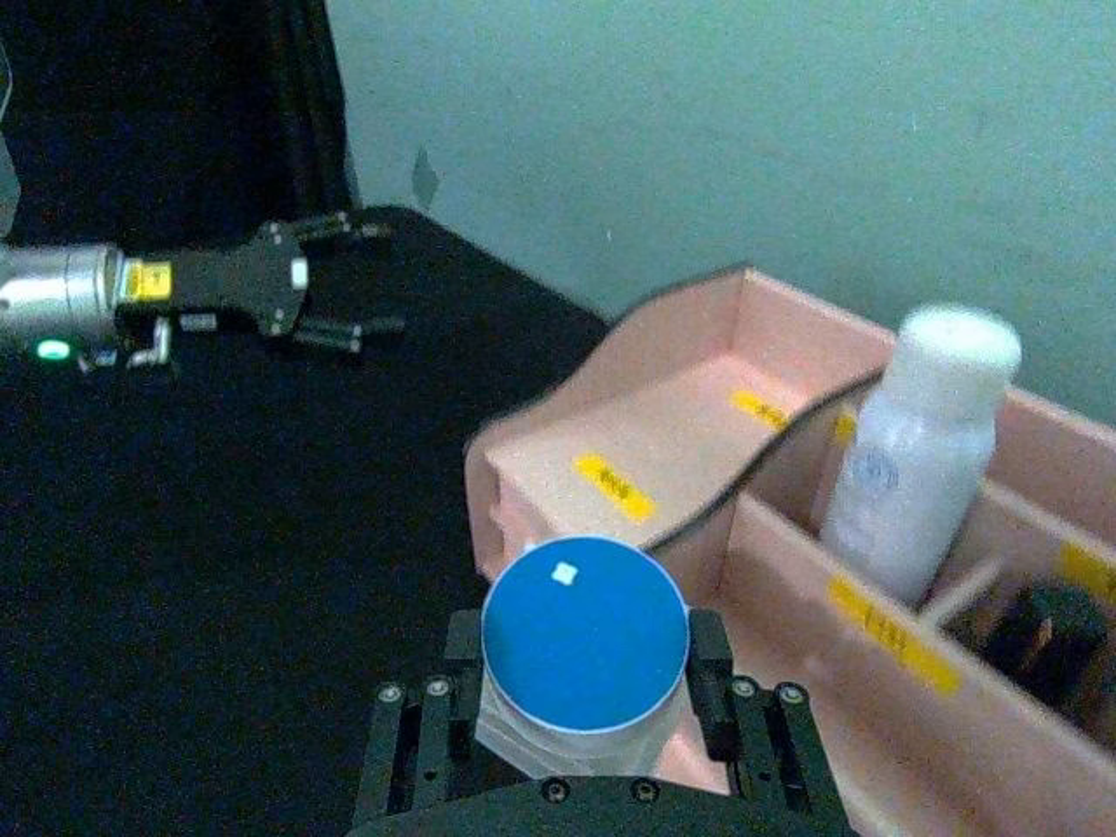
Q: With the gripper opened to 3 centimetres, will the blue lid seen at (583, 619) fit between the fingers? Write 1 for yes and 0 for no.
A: 0
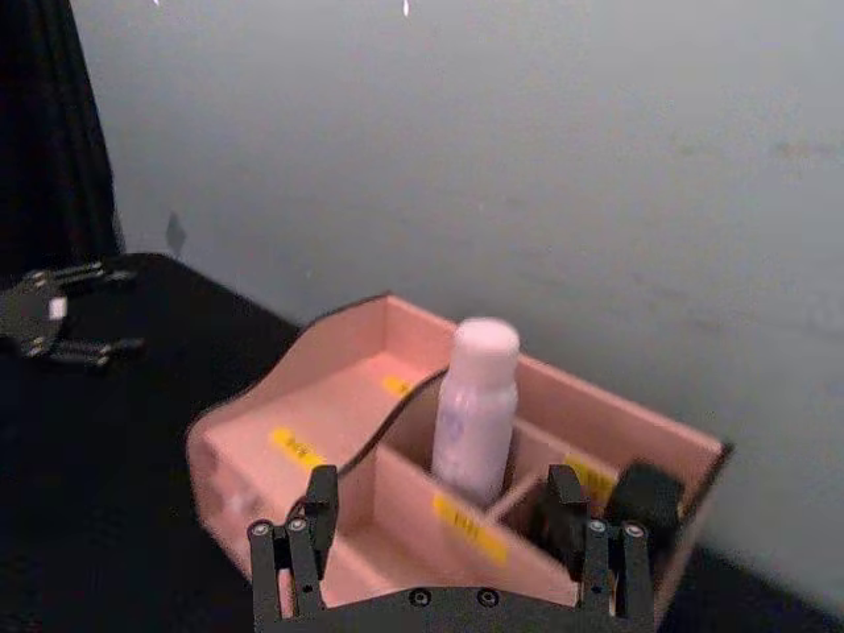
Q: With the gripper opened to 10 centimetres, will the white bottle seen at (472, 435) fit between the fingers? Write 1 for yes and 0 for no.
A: 1
